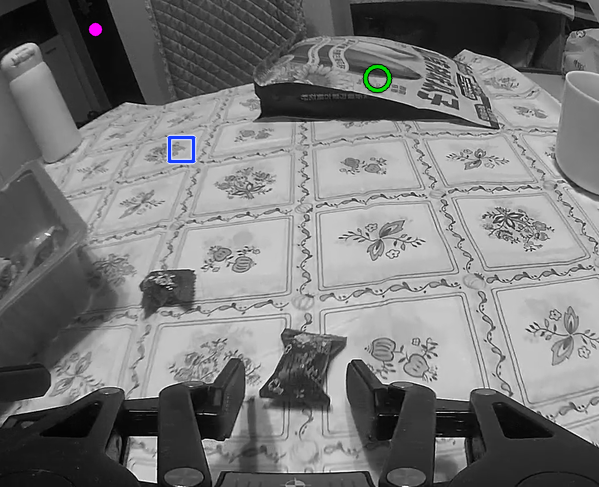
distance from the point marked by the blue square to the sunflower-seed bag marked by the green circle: 21.8 cm
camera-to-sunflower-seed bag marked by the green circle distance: 36.1 cm
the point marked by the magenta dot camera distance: 237.1 cm
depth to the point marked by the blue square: 38.6 cm
